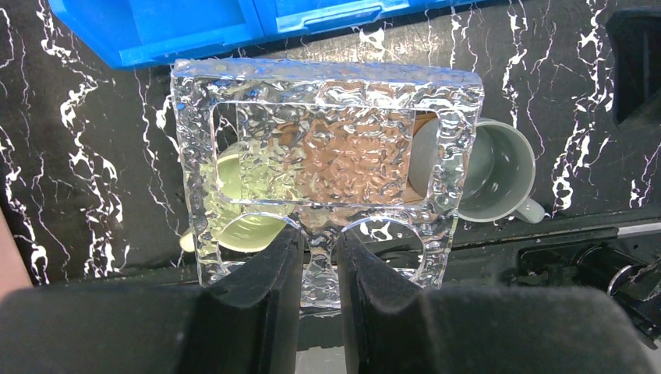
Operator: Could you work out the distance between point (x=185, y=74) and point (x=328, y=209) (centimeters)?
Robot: Roughly 6.8 centimeters.
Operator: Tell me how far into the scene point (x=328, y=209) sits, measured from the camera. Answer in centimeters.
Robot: Depth: 12.8 centimeters.
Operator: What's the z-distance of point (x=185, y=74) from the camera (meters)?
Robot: It's about 0.107 meters away.
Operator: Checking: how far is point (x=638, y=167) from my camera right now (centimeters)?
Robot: About 41.6 centimeters from the camera.
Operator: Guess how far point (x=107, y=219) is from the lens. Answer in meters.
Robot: It's 0.414 meters away.
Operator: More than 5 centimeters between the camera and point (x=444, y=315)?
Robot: No.
